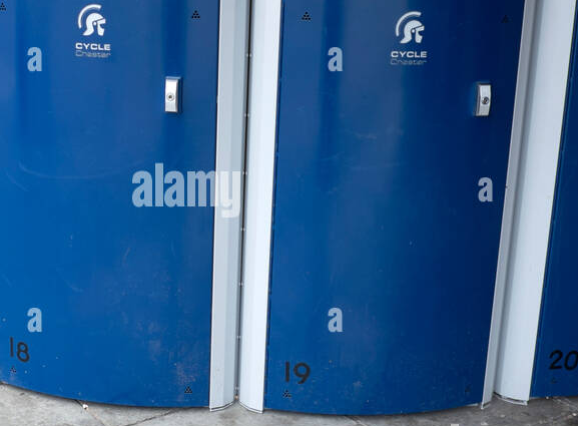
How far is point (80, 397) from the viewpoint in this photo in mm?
3956

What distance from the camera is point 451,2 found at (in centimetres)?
366

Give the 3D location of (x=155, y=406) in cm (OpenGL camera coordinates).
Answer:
(-54, -78, -396)

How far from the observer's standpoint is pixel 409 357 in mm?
3983

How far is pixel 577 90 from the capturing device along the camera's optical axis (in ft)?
13.0

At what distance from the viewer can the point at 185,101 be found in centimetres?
366

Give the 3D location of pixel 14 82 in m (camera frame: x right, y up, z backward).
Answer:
(-1.04, 0.50, -3.72)

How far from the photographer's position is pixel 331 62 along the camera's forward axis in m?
3.66

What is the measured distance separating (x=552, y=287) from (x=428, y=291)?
57 centimetres

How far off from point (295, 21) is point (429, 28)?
1.57 feet

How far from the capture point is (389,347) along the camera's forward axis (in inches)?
155

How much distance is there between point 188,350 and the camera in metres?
3.92

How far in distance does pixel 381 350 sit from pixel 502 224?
2.27 ft

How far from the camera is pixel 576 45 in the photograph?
393 centimetres

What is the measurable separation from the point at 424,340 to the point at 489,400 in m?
0.48

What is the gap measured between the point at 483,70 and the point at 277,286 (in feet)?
3.65

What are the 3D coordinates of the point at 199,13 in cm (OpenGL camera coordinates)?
(-32, 72, -360)
